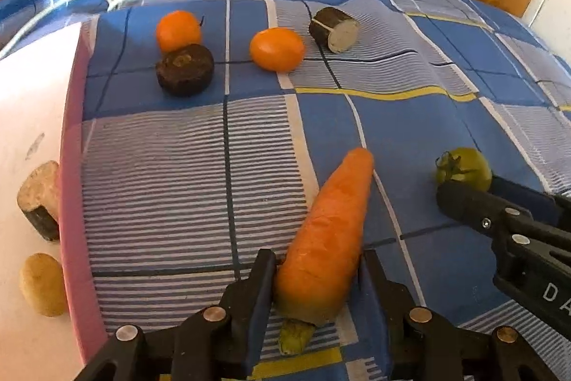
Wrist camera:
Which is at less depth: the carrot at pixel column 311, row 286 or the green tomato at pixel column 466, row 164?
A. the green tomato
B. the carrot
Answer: B. the carrot
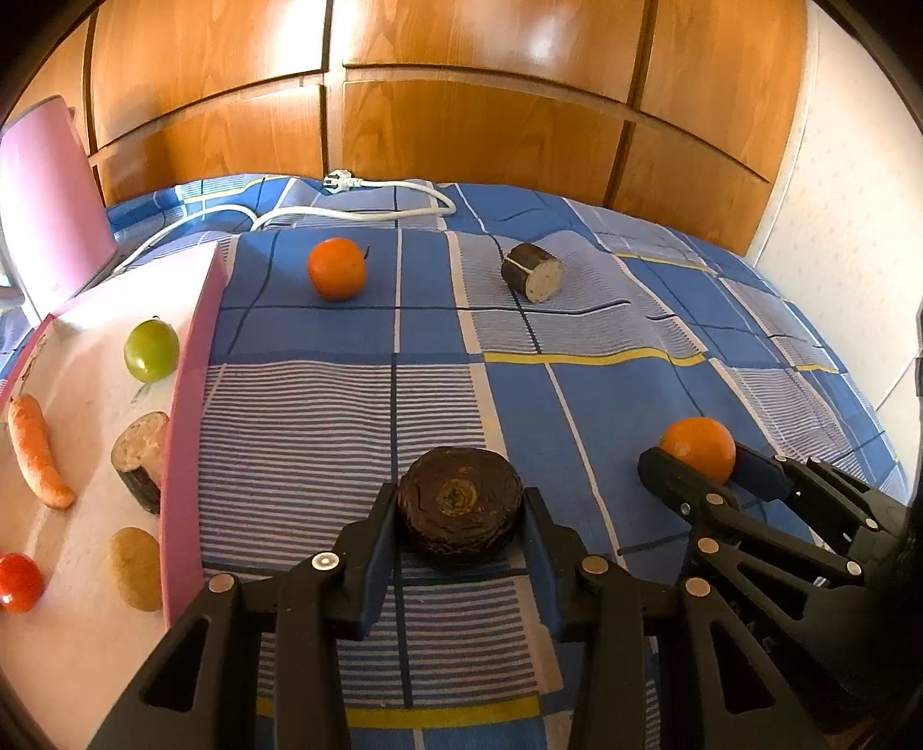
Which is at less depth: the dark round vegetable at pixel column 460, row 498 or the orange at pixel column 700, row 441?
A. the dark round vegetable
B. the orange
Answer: A. the dark round vegetable
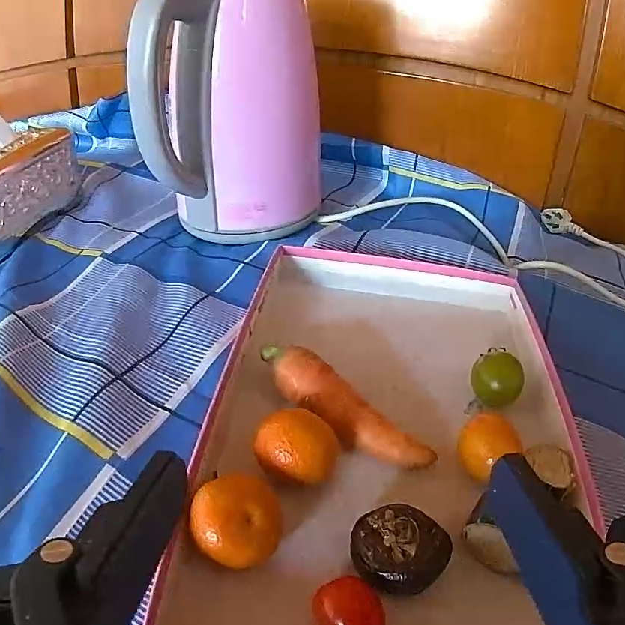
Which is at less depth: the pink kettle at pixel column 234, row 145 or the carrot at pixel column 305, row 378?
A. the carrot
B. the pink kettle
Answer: A. the carrot
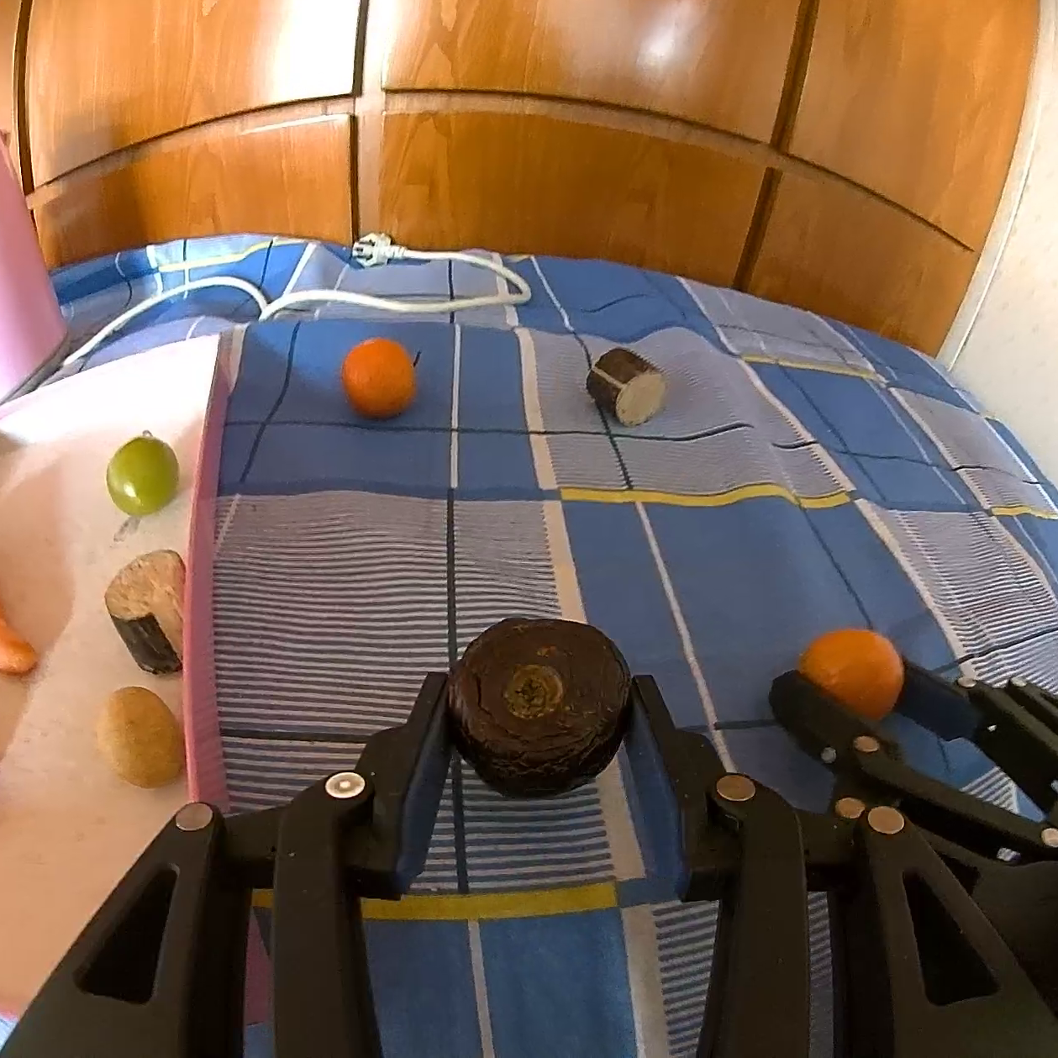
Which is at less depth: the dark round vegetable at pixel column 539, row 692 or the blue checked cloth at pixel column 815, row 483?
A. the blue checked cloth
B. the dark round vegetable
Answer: B. the dark round vegetable
